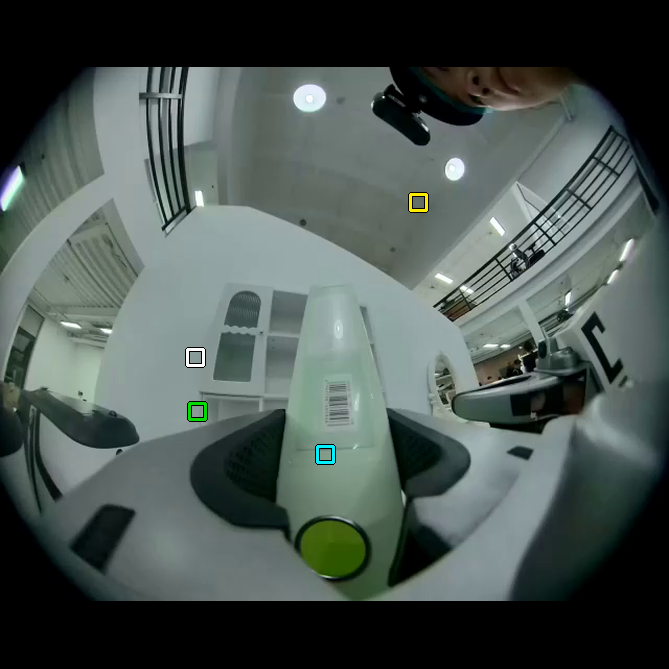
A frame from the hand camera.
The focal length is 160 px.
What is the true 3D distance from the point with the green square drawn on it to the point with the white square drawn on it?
35.2 cm
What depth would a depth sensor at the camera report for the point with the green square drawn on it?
57.1 cm
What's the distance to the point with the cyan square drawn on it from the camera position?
5.1 cm
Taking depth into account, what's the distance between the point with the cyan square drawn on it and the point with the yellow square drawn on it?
605.8 cm
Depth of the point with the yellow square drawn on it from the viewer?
369.1 cm
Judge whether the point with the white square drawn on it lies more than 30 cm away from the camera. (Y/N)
Y
